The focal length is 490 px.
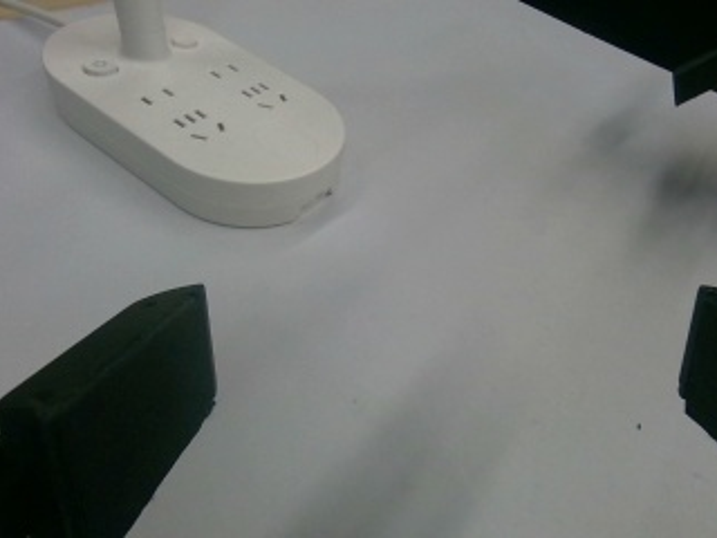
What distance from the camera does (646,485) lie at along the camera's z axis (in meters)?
0.19

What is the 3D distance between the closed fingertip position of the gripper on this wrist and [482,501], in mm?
110

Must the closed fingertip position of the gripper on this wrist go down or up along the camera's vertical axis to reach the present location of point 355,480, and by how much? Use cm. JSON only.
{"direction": "down", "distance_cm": 7.1}

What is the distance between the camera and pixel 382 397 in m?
0.20

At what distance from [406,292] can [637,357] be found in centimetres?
12.4

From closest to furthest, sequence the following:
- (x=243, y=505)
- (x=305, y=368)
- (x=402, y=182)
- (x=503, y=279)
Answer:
1. (x=243, y=505)
2. (x=305, y=368)
3. (x=503, y=279)
4. (x=402, y=182)

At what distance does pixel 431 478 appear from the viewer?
0.607 ft

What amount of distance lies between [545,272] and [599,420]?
8.7 centimetres

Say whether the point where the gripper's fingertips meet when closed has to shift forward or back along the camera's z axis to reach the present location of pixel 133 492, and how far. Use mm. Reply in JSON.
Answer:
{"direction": "back", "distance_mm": 43}

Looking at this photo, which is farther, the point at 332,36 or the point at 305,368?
the point at 332,36

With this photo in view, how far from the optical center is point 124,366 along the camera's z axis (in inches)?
2.64

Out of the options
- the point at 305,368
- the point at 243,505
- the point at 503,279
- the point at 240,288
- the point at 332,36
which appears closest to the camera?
the point at 243,505

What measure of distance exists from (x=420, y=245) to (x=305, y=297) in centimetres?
7.2

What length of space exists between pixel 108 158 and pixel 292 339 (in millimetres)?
146

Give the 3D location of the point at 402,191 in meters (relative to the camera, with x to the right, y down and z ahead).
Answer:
(0.027, -0.046, 0.291)

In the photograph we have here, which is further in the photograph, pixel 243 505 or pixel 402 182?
pixel 402 182

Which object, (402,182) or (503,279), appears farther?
(402,182)

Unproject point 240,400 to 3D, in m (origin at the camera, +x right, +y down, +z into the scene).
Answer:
(-0.046, 0.051, 0.195)

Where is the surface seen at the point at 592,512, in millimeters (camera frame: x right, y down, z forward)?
(93, 96, 184)

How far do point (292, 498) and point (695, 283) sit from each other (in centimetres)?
26.3

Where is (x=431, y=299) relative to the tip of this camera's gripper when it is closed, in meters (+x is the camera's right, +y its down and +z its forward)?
(0.017, 0.008, 0.129)

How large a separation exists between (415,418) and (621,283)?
0.16m

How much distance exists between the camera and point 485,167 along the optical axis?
1.055ft

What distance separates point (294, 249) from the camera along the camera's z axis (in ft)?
0.82

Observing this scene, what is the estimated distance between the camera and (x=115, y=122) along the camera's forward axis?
0.799ft

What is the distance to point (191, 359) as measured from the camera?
0.08 m

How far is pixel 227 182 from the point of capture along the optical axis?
229mm
